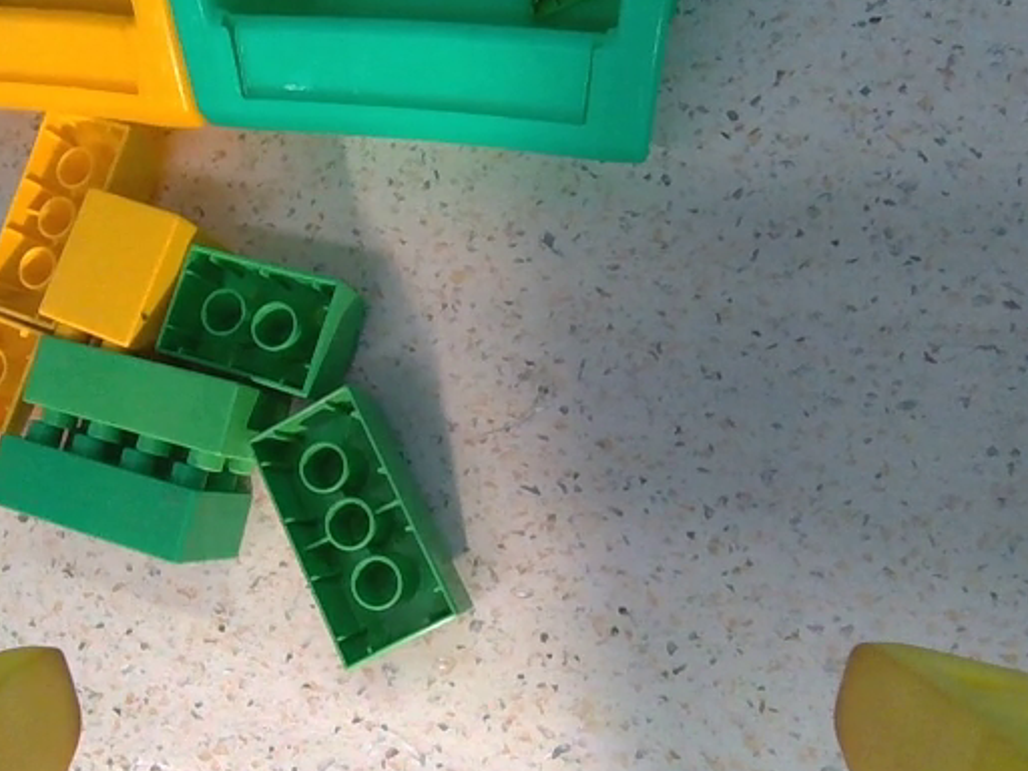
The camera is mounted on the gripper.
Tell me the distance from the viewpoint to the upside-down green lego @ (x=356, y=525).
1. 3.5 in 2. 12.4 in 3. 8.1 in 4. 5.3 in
3
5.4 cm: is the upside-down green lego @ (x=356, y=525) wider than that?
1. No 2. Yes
1
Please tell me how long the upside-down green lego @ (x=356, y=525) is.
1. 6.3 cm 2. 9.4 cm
1
